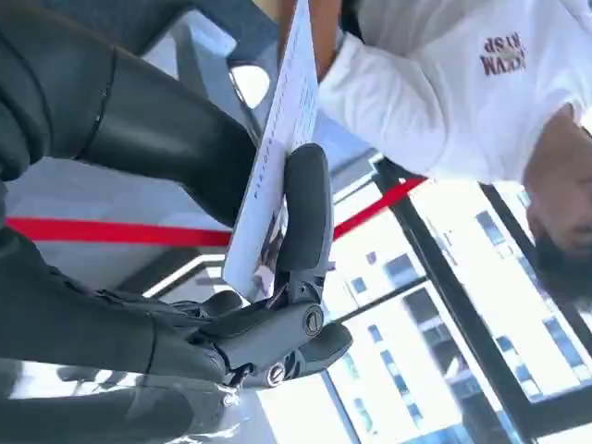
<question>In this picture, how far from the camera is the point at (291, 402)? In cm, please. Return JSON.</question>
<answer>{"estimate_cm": 313.0}</answer>
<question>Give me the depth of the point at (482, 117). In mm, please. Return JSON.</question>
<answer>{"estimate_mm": 673}</answer>
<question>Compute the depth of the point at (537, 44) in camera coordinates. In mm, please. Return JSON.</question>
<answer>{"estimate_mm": 664}</answer>
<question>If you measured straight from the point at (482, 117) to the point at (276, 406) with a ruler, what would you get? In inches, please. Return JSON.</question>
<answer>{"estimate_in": 110.2}</answer>
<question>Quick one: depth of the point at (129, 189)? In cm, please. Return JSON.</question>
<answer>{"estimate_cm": 255.3}</answer>
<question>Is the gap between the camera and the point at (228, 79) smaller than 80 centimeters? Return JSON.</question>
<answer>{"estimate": false}</answer>
